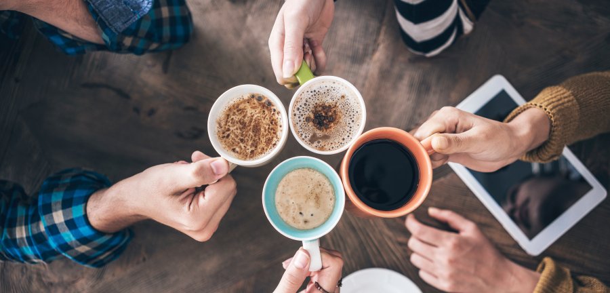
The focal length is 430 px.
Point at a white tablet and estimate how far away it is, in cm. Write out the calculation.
Location: (529, 182)
Edges: (473, 93), (562, 234)
Apparent size = sqrt((562 - 473)**2 + (234 - 93)**2) = 167 px
Actual size ~ 21.9 cm
Distance = focal length * actual size / apparent size = 430 * 21.9 / 167 = 56.4 cm
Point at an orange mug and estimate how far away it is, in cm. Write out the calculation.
Location: (417, 154)
Edges: (347, 209), (431, 136)
Apparent size = sqrt((431 - 347)**2 + (209 - 136)**2) = 111 px
Actual size ~ 10.6 cm
Distance = focal length * actual size / apparent size = 430 * 10.6 / 111 = 41.1 cm
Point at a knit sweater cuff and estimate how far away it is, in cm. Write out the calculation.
Location: (558, 120)
Edges: (543, 162), (560, 86)
Apparent size = sqrt((560 - 543)**2 + (162 - 86)**2) = 78 px
Actual size ~ 8.8 cm
Distance = focal length * actual size / apparent size = 430 * 8.8 / 78 = 48.5 cm
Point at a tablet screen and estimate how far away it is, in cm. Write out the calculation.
Location: (531, 181)
Edges: (482, 108), (554, 219)
Apparent size = sqrt((554 - 482)**2 + (219 - 108)**2) = 132 px
Actual size ~ 17.3 cm
Distance = focal length * actual size / apparent size = 430 * 17.3 / 132 = 56.4 cm
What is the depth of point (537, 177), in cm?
56.9
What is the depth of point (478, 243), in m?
0.555
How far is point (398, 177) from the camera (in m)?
0.453
